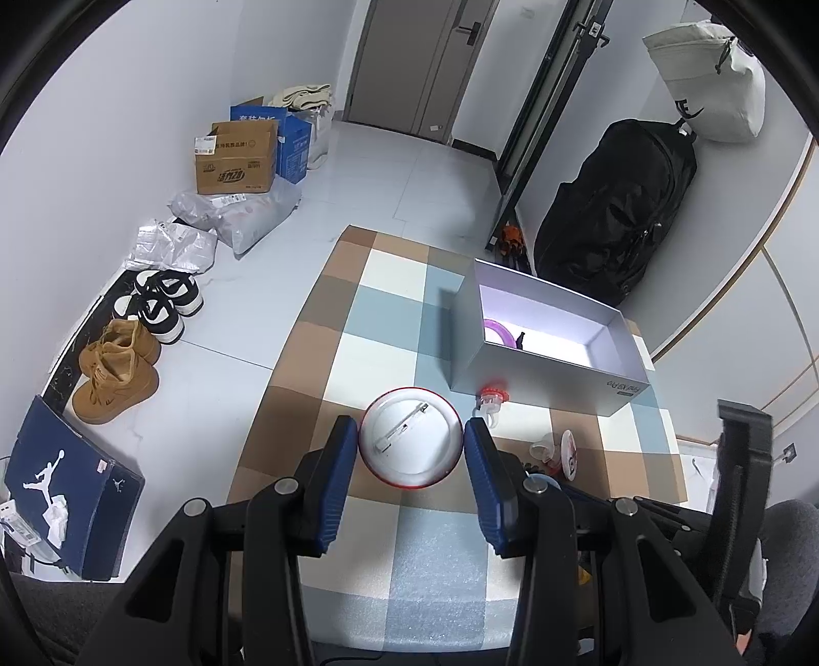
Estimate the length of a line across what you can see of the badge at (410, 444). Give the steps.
Real size ~ 4.2 cm
Edges: (410, 387), (410, 490)
Apparent size = 490 - 387 = 103 px
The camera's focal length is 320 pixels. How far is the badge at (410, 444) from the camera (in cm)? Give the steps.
Depth = focal length * real size / apparent size = 320 * 4.2 / 103 = 13.0 cm
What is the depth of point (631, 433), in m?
0.266
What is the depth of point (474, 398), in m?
0.248
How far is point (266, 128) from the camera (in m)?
0.748
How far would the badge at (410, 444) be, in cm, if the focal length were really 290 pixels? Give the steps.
Depth = focal length * real size / apparent size = 290 * 4.2 / 103 = 11.8 cm
